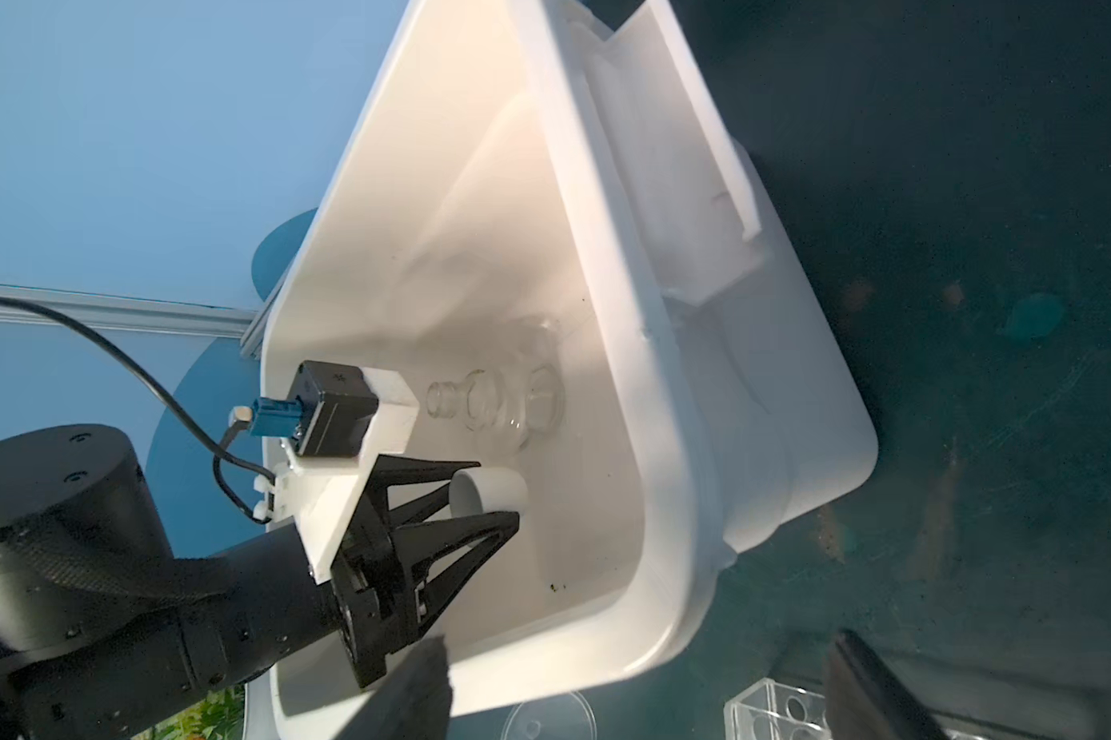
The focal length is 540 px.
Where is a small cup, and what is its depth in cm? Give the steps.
Position in the image: (485, 489)
Edge pixels: (449, 492), (526, 488)
Apparent span = √((526 - 449)² + (492 - 488)²) = 77 px
Actual span ≈ 4.6 cm
Distance from the camera = focal length · actual span / apparent span = 540 · 4.6 / 77 = 32.3 cm
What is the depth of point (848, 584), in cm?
24.8
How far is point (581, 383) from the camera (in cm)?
38.6
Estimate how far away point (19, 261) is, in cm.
62.1
